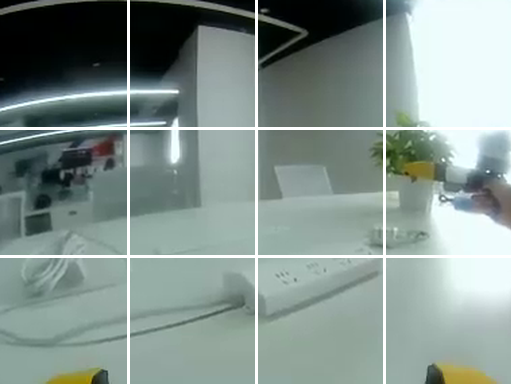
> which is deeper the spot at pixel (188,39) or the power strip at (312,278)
the spot at pixel (188,39)
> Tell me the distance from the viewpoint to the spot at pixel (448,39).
about 1.61 m
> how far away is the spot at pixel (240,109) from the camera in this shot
about 3.05 m
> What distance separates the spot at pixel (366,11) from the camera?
about 2.22 m
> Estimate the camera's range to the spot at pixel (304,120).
about 3.16 m
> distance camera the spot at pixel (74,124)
about 3.72 m
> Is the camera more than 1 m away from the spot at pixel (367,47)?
yep
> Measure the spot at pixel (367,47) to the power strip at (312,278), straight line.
about 2.69 m
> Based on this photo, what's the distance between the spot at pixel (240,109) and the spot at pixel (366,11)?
about 1.71 m
